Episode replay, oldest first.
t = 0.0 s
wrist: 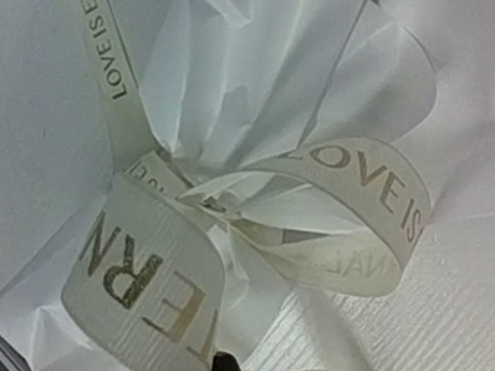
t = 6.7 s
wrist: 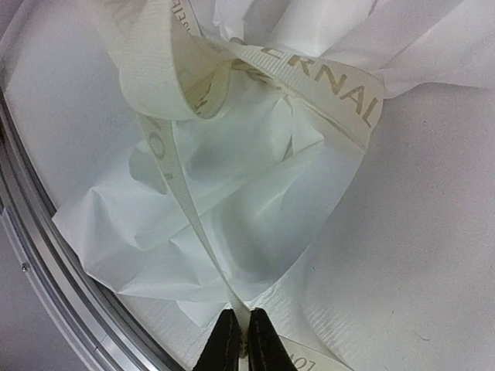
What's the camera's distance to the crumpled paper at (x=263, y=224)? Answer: 0.100 meters
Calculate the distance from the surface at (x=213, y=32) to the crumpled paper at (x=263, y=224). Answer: 0.148 meters
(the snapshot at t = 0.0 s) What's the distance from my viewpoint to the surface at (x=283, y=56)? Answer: 0.161 meters
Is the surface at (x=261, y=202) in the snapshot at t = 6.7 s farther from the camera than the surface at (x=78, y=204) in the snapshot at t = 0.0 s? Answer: no
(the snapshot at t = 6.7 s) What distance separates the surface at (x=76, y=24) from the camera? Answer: 0.228 meters
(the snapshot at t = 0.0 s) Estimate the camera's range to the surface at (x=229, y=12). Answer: 0.166 meters
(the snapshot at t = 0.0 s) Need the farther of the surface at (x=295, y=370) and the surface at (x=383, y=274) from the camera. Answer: the surface at (x=295, y=370)
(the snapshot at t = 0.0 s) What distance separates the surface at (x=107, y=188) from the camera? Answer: 0.282 meters
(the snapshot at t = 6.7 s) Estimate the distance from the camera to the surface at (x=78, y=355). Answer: 0.199 meters
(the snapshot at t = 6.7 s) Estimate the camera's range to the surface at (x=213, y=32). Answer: 0.172 meters
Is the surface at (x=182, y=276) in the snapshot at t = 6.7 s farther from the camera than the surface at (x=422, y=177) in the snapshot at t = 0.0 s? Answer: no
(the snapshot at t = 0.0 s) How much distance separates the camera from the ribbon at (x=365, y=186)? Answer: 0.148 meters
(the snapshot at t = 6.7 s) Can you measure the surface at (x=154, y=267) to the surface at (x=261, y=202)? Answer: 0.055 meters
